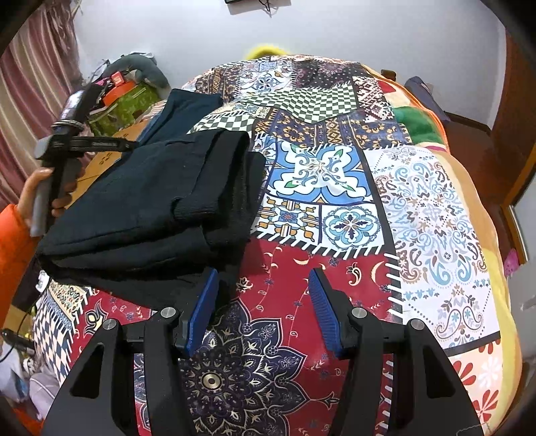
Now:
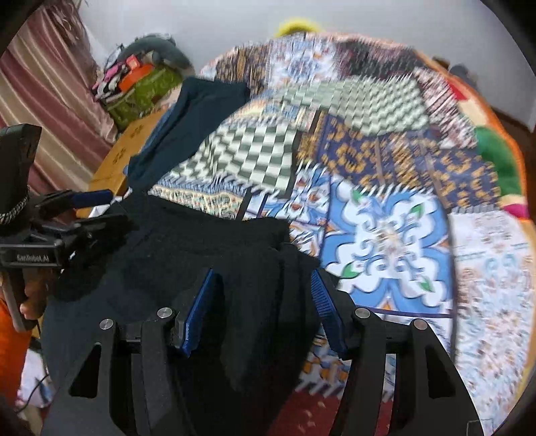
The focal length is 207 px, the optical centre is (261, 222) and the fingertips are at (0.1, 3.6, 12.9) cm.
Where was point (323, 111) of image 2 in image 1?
[276, 107]
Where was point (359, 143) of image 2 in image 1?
[302, 126]
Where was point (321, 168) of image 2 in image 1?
[270, 135]
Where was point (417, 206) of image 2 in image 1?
[339, 150]
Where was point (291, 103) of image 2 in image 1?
[253, 103]
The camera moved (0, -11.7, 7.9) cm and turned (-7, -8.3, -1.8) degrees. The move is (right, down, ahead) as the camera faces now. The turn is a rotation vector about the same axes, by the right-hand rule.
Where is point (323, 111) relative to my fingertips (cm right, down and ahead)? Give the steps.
Match in image 1: (276, 107)
Lens distortion: too large to triangulate
Estimated depth ≈ 26.1 cm
Right of the camera ≈ 9.0 cm
Down from the camera ≈ -16.0 cm
Offset = (right, down, depth) - fingertips = (9.0, -16.0, 26.1) - (0.1, 3.6, 12.9) = (8.9, -19.6, 13.2) cm
Between the fingers? no
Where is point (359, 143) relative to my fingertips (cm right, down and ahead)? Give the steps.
Match in image 1: (302, 126)
Lens distortion: large, but it mostly cancels out here
Without the rotation = (302, 126) rotated by (7, 8.3, 1.8) degrees = (342, 90)
Shift in y = 90 - 143 = -53 px
Pixels from centre = 90 - 222 = -132 px
Depth = (focal length * move down - pixels from centre * move ahead) / shift = (207 * (-11.7) - (-132) * 7.9) / (-53) = (-2421.9 - (-1042.8)) / (-53) = -1379.1 / (-53) = 26.0 cm
Right of the camera ≈ 14.1 cm
Down from the camera ≈ -11.3 cm
Offset = (right, down, depth) - fingertips = (14.1, -11.3, 26.0) - (0.1, 3.6, 12.9) = (14.0, -14.9, 13.1) cm
Between the fingers? no
